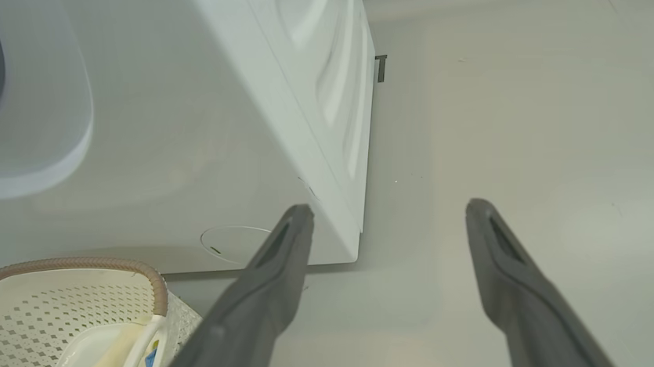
Q1. Out of the spot at [236, 356] and the spot at [650, 10], which one is the farther away?
A1. spot at [650, 10]

Q2. What is the distance between the camera and the spot at [316, 22] in centimeters? Digits only.
A2. 39.2

Q3. Work out how far the spot at [271, 2] is from the camera's viewpoint. In centimeters, please. Digits only.
A3. 30.0

